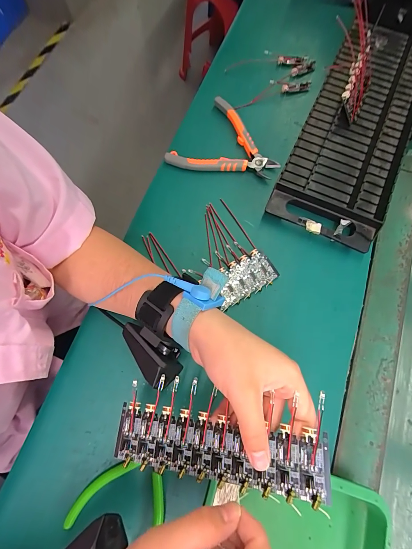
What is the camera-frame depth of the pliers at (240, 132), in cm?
38.6
